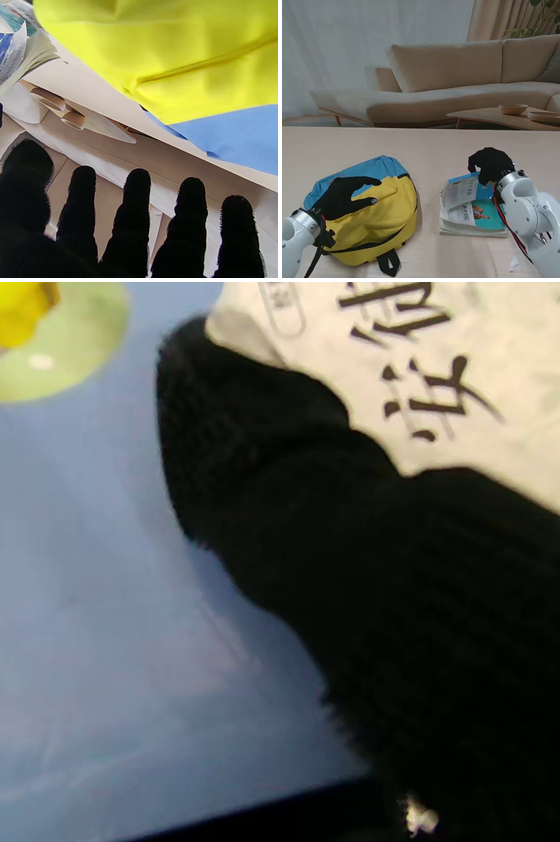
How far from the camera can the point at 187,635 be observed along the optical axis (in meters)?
0.094

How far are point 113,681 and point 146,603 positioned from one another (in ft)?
0.052

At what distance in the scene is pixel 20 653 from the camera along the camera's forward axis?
0.297 ft

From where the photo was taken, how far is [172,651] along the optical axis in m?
0.093

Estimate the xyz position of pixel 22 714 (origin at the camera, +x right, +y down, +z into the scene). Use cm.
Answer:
(-4.7, 2.8, 8.7)

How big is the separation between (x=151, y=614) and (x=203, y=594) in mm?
11

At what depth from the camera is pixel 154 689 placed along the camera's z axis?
0.297 ft

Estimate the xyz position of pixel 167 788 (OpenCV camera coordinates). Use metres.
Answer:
(-0.019, 0.038, 0.083)

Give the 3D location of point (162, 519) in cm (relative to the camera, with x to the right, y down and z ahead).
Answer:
(-2.4, -0.9, 10.2)

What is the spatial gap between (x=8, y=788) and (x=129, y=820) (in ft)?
0.073

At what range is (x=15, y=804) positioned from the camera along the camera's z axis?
81mm

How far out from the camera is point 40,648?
0.091 metres

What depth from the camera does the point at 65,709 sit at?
8.8cm

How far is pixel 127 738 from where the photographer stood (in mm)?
87

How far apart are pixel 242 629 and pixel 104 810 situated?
3.9 cm

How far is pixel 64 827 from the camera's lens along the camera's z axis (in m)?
0.080
